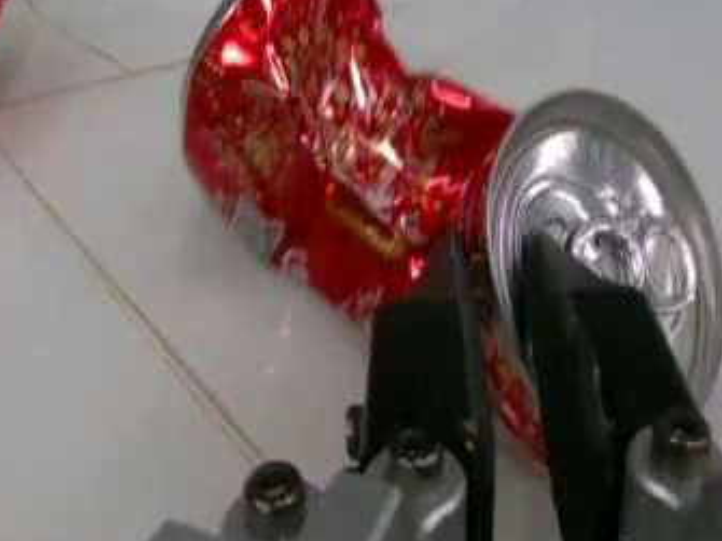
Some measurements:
how far is point <630, 31> from point <233, 300> in real life
No need to be exact. 148 millimetres
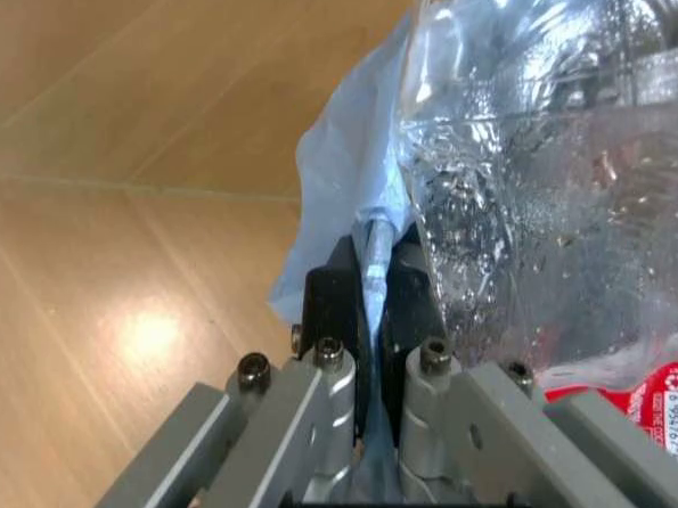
how far is point <97, 265> from point <60, 449> in real life
No need to be exact. 154 millimetres
